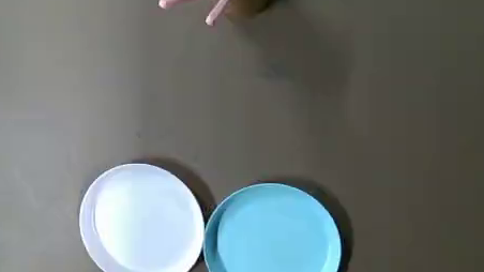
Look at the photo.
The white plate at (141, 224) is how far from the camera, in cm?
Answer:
approx. 60.3 cm
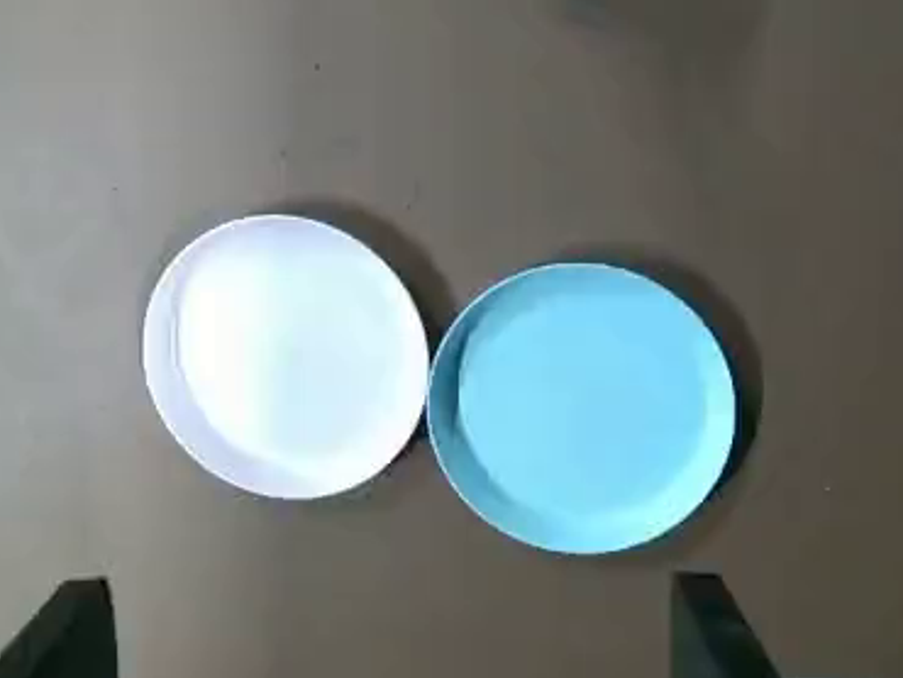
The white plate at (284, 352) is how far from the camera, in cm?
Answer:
approx. 60.1 cm
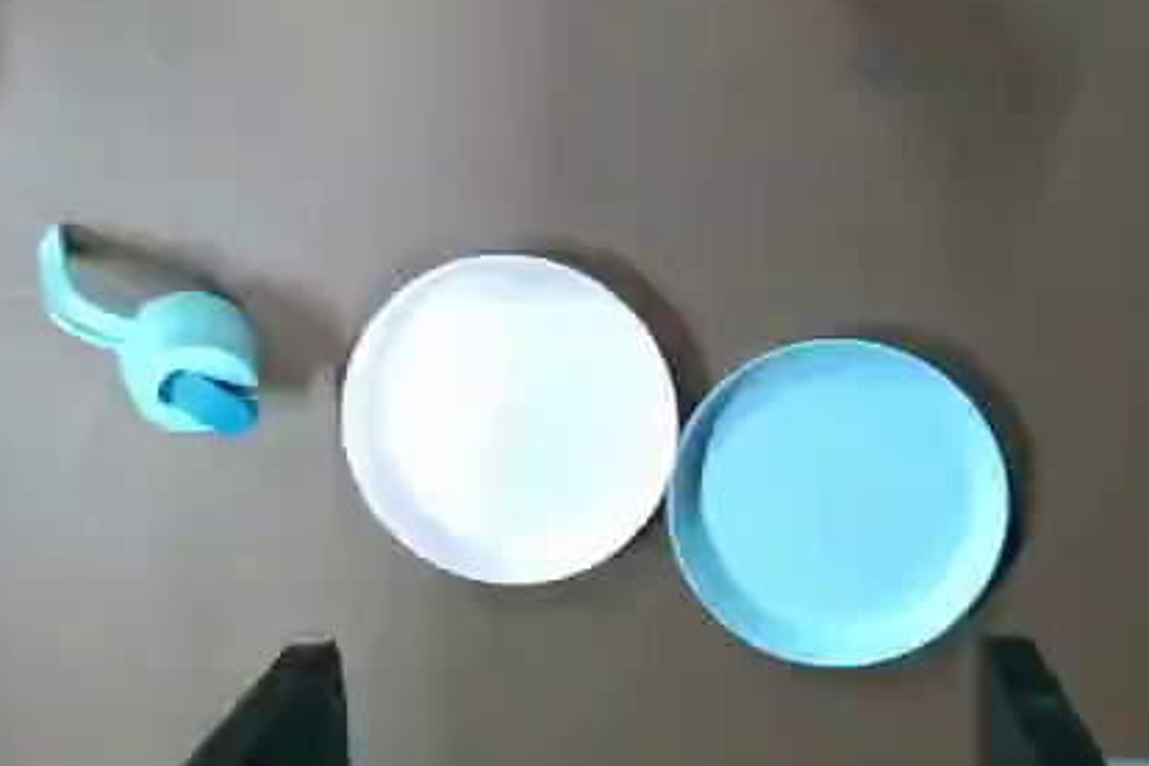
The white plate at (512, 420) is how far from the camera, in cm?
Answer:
approx. 59.9 cm
